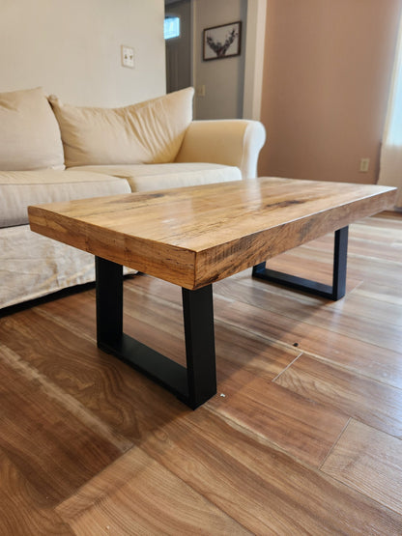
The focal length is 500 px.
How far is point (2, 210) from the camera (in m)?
1.709
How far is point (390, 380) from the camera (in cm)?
145.3
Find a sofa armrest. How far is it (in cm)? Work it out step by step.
Pixel: (224, 144)
Edge pixels: (183, 142), (262, 145)
Span in pixels = √((262 - 183)² + (145 - 142)²) = 79 px
Actual span ≈ 41.3 cm
Distance = focal length × actual span / span in pixels = 500 × 41.3 / 79 = 261.4 cm
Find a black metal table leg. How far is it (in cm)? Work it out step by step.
Pixel: (151, 359)
Edge pixels: (97, 288), (215, 382)
Span in pixels = √((215 - 97)² + (382 - 288)²) = 151 px
Actual span ≈ 43.4 cm
Distance = focal length × actual span / span in pixels = 500 × 43.4 / 151 = 143.7 cm
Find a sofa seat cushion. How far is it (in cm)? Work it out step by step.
Pixel: (167, 174)
Edge pixels: (69, 170), (241, 176)
Span in pixels = √((241 - 69)² + (176 - 170)²) = 172 px
Actual span ≈ 75.1 cm
Distance = focal length × actual span / span in pixels = 500 × 75.1 / 172 = 218.3 cm
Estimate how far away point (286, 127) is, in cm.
390.8
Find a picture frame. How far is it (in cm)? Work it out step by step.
Pixel: (222, 42)
Edge pixels: (203, 55), (241, 27)
Span in pixels = √((241 - 203)² + (55 - 27)²) = 47 px
Actual span ≈ 38.5 cm
Distance = focal length × actual span / span in pixels = 500 × 38.5 / 47 = 409.6 cm
